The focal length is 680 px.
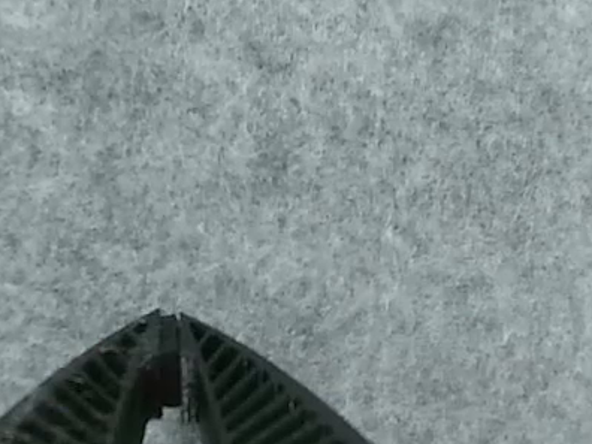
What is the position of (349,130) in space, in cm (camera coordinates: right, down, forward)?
(1.1, -1.9, 14.7)

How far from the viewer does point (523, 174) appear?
154mm

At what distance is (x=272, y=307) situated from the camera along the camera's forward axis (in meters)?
0.140

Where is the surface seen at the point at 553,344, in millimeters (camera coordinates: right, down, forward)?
(55, 26, 151)

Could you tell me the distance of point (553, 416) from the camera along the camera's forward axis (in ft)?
0.490

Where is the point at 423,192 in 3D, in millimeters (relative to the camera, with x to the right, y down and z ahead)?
(27, -6, 149)

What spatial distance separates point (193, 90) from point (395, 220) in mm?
51

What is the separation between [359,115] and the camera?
0.148m

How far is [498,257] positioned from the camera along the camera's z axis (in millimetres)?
151

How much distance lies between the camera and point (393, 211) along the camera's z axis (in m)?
0.147

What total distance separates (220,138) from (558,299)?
80mm

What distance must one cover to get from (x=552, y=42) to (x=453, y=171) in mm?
38

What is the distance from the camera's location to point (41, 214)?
132mm

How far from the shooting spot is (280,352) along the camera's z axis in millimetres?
139

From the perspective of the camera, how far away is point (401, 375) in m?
0.144

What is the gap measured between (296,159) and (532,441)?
0.254 feet

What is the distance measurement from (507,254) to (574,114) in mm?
35

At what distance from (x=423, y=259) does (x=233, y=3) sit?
2.65 inches
